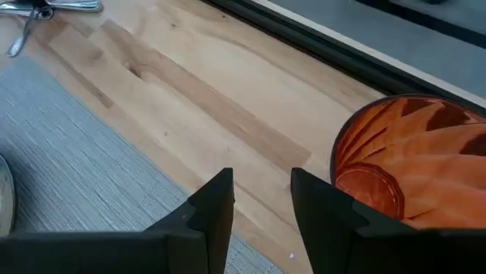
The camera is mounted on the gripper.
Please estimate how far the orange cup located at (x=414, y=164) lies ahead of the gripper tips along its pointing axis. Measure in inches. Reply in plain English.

Along the gripper's pointing direction, the orange cup located at (x=414, y=164) lies ahead of the fingertips by 2.9 inches.

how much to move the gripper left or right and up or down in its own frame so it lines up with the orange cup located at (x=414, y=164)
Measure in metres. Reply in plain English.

To line the gripper up with the orange cup located at (x=414, y=164) in its own frame, it should move 0.121 metres right and 0.029 metres down.

